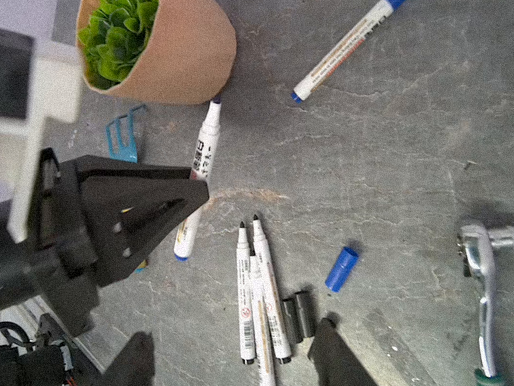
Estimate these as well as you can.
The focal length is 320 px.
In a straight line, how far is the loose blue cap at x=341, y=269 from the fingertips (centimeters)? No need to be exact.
19 centimetres
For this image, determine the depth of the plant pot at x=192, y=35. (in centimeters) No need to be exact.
29 centimetres
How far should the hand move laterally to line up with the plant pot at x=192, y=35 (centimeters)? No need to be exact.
left: 3 centimetres
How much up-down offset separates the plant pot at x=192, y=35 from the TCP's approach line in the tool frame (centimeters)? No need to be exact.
up: 5 centimetres
